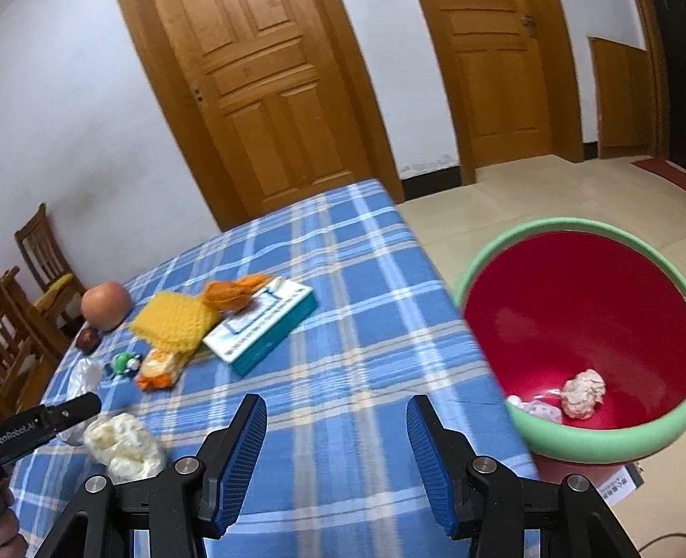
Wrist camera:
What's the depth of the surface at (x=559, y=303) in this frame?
31.8 centimeters
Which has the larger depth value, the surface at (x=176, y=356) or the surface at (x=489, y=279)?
the surface at (x=489, y=279)
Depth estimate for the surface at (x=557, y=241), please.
28.5 centimeters
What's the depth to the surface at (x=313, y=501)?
13.9 centimeters
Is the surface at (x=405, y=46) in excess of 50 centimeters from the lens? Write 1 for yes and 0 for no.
1
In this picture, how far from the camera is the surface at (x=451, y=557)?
9.7 centimeters
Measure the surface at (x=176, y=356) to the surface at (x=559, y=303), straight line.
40.0 centimeters
